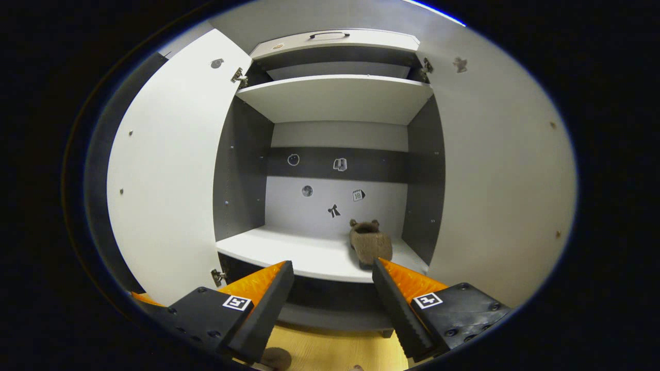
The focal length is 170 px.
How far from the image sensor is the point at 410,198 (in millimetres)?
467

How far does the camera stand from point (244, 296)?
2.92 inches

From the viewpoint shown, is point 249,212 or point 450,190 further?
point 249,212

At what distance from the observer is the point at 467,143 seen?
0.175 m

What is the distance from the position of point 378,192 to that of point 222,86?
1.872 ft

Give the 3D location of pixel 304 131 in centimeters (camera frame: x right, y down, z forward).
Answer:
(-9.6, -23.7, 55.5)

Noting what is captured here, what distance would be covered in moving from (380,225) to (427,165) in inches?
10.46

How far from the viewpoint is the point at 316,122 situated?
1.811 feet

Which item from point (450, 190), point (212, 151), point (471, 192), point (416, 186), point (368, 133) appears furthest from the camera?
point (368, 133)

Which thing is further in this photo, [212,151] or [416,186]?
[416,186]

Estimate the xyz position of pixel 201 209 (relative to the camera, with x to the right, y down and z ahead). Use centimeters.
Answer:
(-27.9, 5.0, 27.3)

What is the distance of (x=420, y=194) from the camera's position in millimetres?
390

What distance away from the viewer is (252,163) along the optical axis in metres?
0.472

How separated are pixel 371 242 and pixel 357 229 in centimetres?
9.7

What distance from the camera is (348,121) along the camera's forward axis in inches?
21.13

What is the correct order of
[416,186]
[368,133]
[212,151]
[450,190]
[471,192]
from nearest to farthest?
1. [471,192]
2. [450,190]
3. [212,151]
4. [416,186]
5. [368,133]

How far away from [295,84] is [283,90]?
0.139 ft

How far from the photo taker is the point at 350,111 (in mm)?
453

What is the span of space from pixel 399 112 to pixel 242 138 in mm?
470

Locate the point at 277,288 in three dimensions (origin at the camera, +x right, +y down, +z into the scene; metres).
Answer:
(-0.039, 0.081, 0.095)

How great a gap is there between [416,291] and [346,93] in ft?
1.459

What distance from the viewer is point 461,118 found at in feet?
0.584

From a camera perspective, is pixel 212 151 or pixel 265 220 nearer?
pixel 212 151
